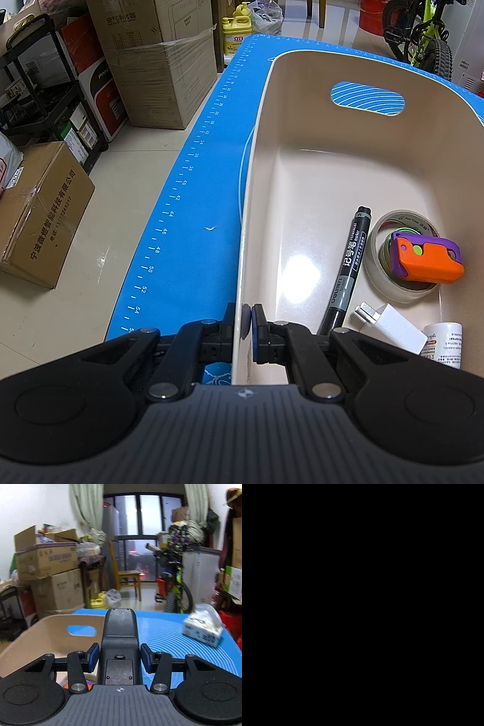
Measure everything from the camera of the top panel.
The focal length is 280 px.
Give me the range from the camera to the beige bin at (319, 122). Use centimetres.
27 cm
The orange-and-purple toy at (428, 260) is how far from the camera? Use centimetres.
19 cm
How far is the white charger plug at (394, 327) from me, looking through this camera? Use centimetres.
17 cm
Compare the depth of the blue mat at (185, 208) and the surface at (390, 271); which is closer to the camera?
the surface at (390, 271)
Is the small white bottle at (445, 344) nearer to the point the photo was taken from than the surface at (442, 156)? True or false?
true
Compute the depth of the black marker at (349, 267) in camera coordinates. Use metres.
0.22 m
